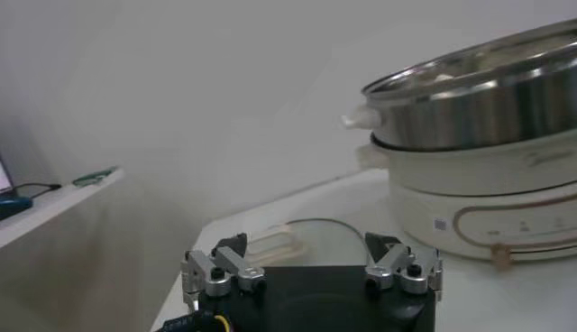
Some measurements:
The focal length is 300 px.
Operator: what is distance of point x=234, y=39 to the camera
Tell me briefly.
Robot: Roughly 65 centimetres.
Operator: Do you think point x=464, y=31 or point x=90, y=307 is closer to the camera? Tell me briefly.
Robot: Closer: point x=464, y=31
Operator: Is point x=254, y=159 less than 100 centimetres out from the lens? (yes/no)
Robot: yes
Operator: From where this photo was taken, how far away is point x=74, y=57? Tell me briefly.
Robot: 66 centimetres from the camera.
